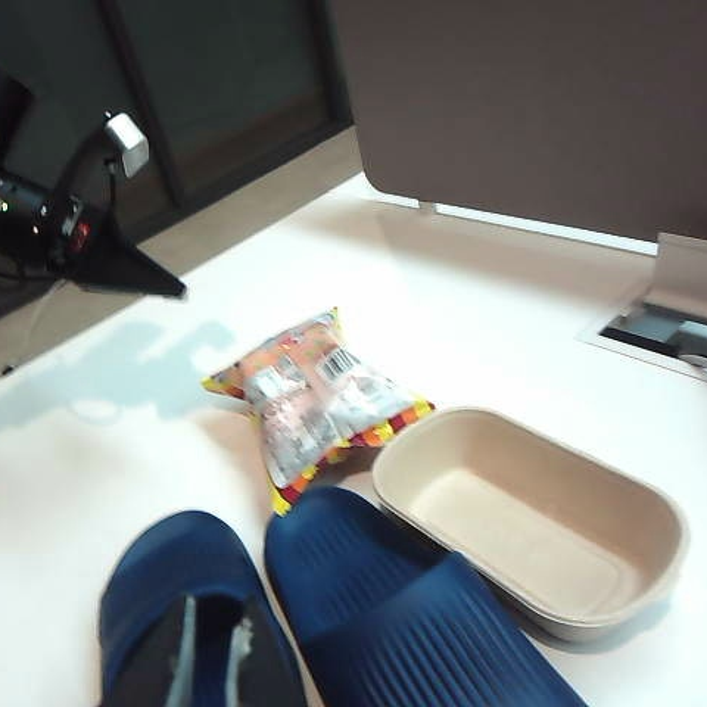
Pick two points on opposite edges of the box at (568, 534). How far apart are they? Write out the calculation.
Real size ≈ 18.4 cm
Opposite edges: (418, 422), (657, 601)
Apparent size = √((657 − 418)² + (601 − 422)²) = 299 px
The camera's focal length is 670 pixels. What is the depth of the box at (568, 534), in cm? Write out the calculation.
Depth = focal length × real size ÷ apparent size = 670 × 18.4 ÷ 299 = 41.2 cm
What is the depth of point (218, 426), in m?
0.63
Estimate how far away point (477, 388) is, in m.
0.58
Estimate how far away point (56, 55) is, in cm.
247.9
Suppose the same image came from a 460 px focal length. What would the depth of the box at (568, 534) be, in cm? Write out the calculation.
Depth = focal length × real size ÷ apparent size = 460 × 18.4 ÷ 299 = 28.3 cm
